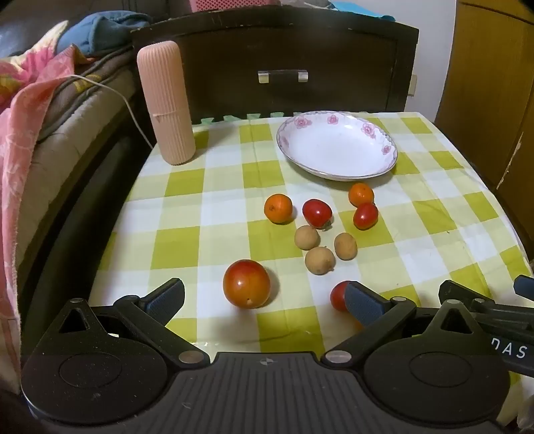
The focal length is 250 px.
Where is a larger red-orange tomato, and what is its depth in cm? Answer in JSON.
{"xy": [246, 284], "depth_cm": 20.3}
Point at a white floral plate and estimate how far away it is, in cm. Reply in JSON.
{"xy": [336, 147], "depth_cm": 37.7}
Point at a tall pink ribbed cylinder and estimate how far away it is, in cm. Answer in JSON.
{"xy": [167, 103], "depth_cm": 28.6}
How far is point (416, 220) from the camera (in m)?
0.286
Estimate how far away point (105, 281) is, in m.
0.236
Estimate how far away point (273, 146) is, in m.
0.392
